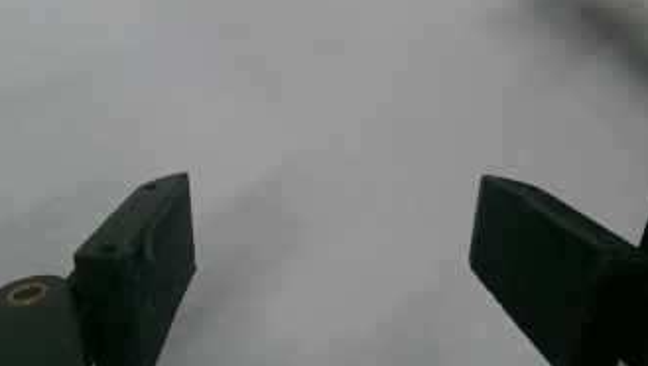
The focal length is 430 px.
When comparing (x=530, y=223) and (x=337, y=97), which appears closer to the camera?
(x=530, y=223)

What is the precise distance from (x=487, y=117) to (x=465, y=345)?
0.433 feet

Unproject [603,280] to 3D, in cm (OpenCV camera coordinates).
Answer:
(4.6, 1.6, 7.3)

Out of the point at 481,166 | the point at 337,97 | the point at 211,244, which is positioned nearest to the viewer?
the point at 211,244

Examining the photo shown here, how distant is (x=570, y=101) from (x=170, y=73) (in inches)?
10.04

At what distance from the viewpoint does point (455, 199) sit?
205mm

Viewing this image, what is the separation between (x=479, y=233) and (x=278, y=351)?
0.239 ft

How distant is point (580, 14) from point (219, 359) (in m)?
0.388

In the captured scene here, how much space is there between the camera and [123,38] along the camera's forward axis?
6.64 inches

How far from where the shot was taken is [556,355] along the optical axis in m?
0.081

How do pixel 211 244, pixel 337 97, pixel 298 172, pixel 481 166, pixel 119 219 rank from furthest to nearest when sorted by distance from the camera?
pixel 481 166, pixel 337 97, pixel 298 172, pixel 211 244, pixel 119 219

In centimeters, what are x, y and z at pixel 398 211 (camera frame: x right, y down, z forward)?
(3.2, 1.2, 18.6)

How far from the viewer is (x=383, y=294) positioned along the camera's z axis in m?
0.163

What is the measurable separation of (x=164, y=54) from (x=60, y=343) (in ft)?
0.482

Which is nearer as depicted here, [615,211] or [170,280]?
[170,280]

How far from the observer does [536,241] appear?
0.285 ft

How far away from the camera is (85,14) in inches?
6.55

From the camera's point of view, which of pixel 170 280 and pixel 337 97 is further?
pixel 337 97

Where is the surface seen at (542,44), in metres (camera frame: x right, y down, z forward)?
(0.154, -0.098, 0.317)

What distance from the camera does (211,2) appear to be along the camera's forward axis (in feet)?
0.655

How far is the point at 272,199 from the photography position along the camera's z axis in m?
0.162

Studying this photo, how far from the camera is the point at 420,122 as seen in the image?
220 millimetres

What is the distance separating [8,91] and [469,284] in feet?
0.624
